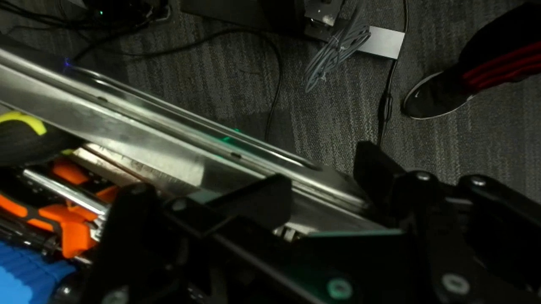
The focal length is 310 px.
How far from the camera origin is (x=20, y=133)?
0.561 feet

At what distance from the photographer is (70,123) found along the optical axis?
0.17 metres
